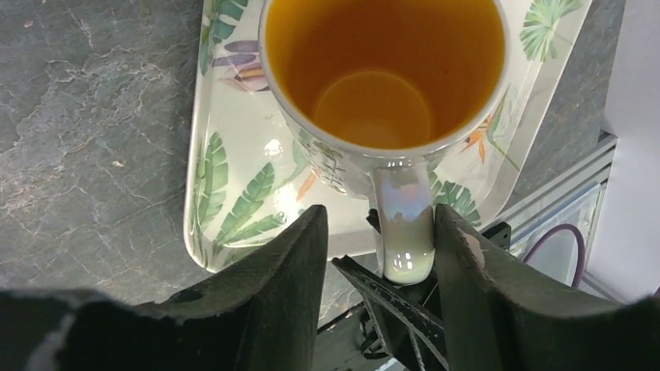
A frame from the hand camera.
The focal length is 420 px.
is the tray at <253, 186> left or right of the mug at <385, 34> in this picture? left
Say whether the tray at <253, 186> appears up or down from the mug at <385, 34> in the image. down
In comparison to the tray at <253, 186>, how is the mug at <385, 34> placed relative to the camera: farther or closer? closer
